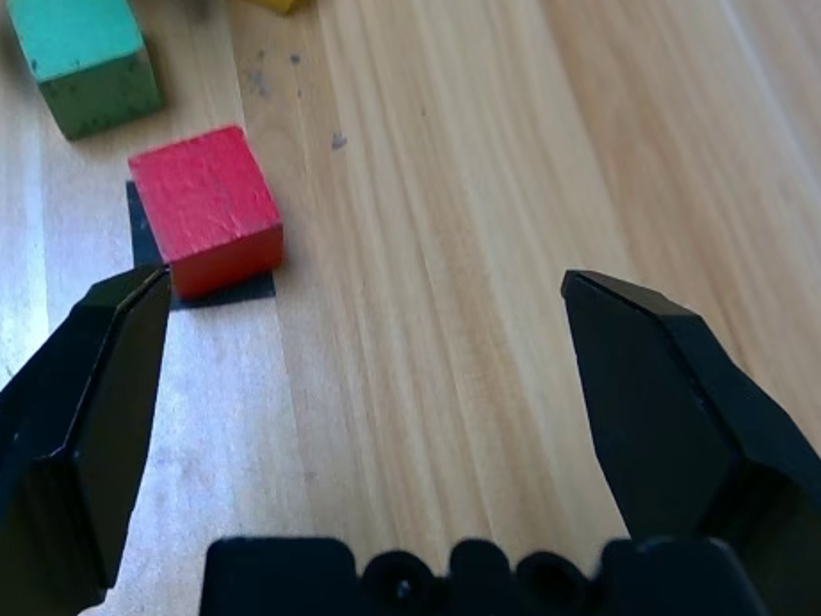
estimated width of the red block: 0.040 m
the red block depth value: 0.225 m
